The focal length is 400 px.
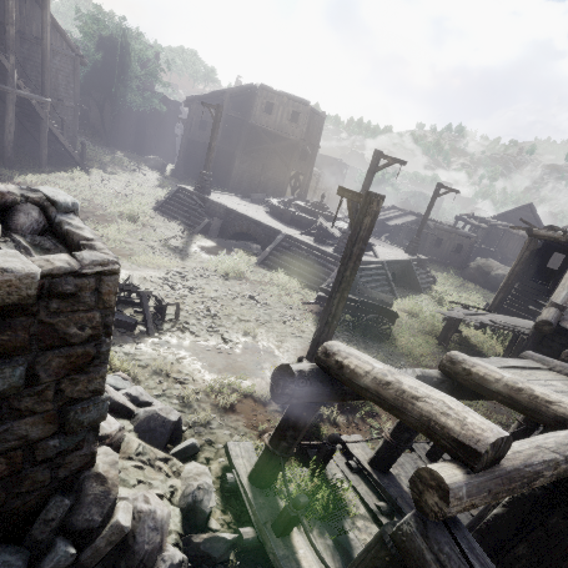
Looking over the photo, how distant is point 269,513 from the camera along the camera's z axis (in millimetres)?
5348

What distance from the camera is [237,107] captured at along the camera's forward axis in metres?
44.0

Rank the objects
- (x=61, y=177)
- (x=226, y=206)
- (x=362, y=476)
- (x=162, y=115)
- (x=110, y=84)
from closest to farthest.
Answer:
(x=362, y=476) → (x=226, y=206) → (x=61, y=177) → (x=110, y=84) → (x=162, y=115)

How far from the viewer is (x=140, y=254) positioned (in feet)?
49.0

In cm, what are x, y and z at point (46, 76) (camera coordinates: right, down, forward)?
(-1286, -1110, 2347)

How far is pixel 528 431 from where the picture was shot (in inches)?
343

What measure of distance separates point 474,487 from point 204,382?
6605 mm

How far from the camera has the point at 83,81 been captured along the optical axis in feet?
125

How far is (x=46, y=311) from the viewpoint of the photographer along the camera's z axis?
3.30 m

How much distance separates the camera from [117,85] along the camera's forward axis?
38.9m

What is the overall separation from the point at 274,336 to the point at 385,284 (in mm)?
10056

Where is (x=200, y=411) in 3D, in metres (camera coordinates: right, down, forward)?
(-1.64, 2.53, 7.69)

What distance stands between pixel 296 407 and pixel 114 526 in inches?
98.4

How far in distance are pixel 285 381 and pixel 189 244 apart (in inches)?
578

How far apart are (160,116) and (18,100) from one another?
865 inches

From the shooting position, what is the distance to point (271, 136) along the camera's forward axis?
38631 millimetres

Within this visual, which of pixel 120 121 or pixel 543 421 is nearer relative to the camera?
pixel 543 421

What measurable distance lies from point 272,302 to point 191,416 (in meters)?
7.67

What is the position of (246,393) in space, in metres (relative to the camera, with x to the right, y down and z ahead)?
(-0.83, 2.47, 8.71)

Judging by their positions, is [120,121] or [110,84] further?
[120,121]

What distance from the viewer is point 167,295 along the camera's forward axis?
12.6 m

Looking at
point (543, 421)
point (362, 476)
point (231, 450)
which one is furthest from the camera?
point (362, 476)

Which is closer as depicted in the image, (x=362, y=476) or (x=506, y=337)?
(x=362, y=476)
